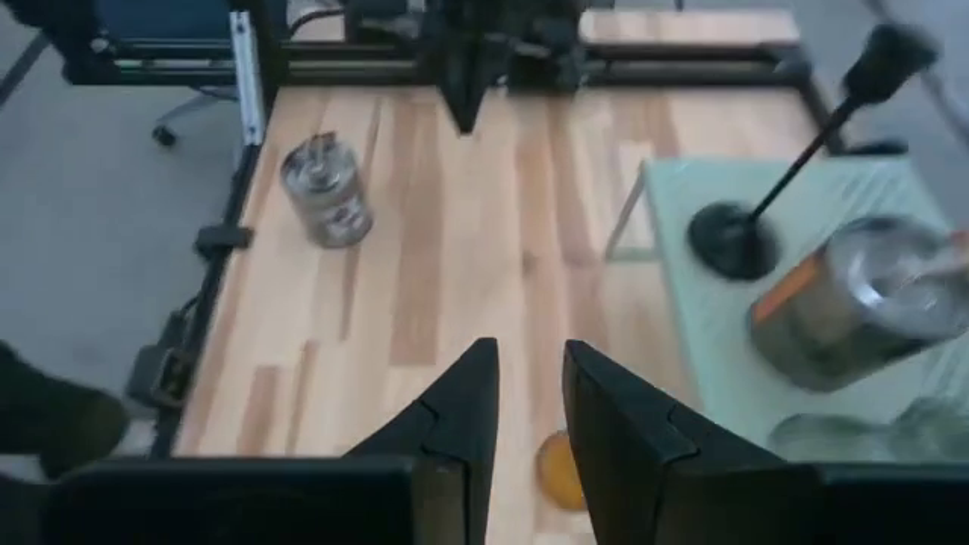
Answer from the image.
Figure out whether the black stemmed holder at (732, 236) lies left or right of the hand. Right.
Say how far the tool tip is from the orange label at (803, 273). 25.2 cm.
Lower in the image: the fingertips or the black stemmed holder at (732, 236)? The fingertips.
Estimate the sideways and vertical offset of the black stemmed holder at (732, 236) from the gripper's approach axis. Right: 16.7 cm, down: 4.3 cm.
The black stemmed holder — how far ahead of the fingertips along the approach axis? 24.6 cm.
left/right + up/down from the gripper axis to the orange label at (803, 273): Right: 17.6 cm, down: 4.5 cm.
